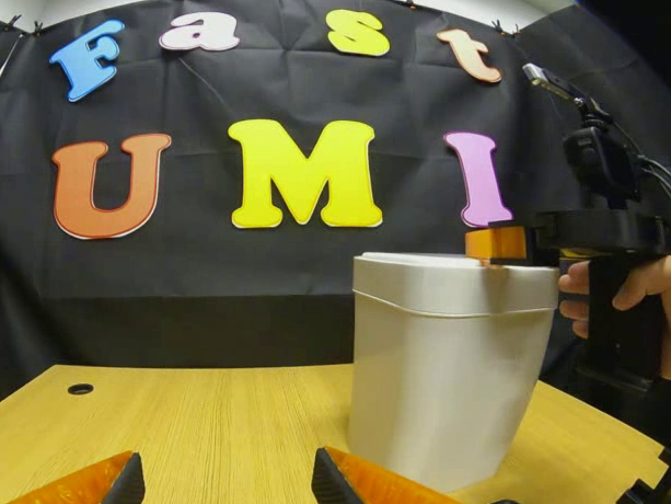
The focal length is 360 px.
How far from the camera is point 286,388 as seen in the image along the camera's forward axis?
58.8 centimetres

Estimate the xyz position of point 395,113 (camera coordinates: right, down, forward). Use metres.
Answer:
(0.184, -0.422, 0.873)

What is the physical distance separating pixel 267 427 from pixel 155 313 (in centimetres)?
36.9

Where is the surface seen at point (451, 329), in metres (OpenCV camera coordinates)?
(0.102, 0.068, 0.281)

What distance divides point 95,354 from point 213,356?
270 millimetres

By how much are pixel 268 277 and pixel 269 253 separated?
57 millimetres

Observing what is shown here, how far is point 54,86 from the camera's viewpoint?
0.621 m

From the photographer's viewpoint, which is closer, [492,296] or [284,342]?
[492,296]

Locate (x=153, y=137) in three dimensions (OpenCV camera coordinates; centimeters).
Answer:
(-38.6, -31.8, 68.8)

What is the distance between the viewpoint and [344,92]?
83.6 cm

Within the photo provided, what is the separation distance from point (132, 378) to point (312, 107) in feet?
2.641

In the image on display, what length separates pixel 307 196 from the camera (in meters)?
0.762

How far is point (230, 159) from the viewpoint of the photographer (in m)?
0.728

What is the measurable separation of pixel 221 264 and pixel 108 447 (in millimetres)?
457

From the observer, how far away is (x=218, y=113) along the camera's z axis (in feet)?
2.420

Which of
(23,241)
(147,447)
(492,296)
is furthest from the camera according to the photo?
(23,241)

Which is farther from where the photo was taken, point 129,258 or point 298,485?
point 129,258

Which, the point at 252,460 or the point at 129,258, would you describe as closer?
the point at 252,460

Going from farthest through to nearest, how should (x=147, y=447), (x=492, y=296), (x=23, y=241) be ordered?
1. (x=23, y=241)
2. (x=147, y=447)
3. (x=492, y=296)

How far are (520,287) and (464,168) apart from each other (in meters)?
0.668

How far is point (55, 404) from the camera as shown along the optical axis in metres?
0.379

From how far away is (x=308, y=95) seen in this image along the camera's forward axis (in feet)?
2.646

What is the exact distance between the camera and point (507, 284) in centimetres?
29.4
